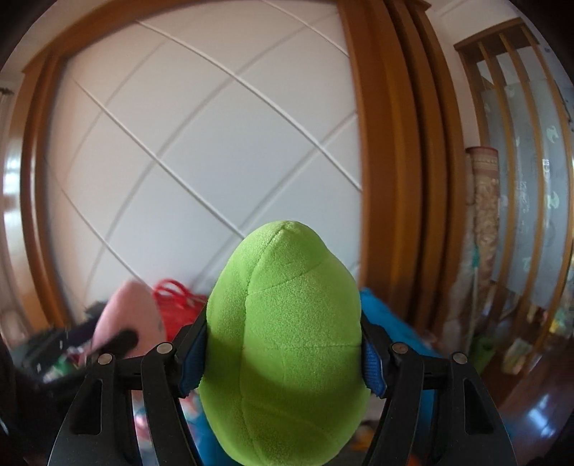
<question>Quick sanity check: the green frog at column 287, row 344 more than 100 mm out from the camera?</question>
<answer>No.</answer>
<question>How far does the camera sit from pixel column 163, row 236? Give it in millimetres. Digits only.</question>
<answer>732</answer>
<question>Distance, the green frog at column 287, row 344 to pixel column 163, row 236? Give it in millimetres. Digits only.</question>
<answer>796</answer>
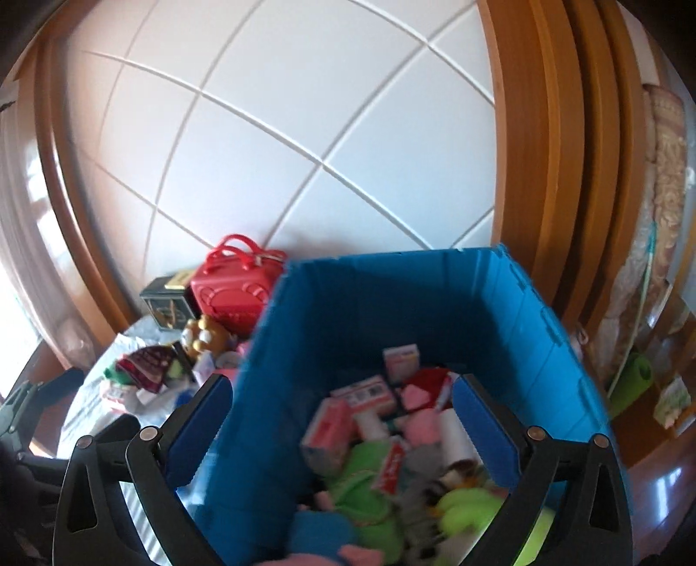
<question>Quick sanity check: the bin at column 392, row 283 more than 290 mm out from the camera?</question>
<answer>Yes.</answer>
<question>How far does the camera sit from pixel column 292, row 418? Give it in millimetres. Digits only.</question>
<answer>371</answer>
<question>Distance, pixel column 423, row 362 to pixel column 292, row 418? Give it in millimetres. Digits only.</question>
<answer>361</answer>
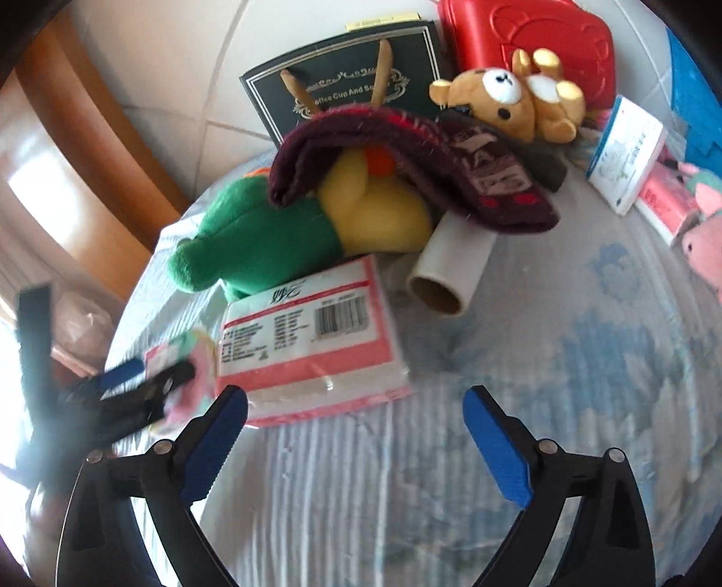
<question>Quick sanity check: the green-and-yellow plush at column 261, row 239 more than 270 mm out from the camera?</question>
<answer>No.</answer>
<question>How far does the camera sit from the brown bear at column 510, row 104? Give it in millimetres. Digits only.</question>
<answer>195</answer>
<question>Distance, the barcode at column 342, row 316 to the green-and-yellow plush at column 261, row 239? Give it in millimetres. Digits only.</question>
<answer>67</answer>
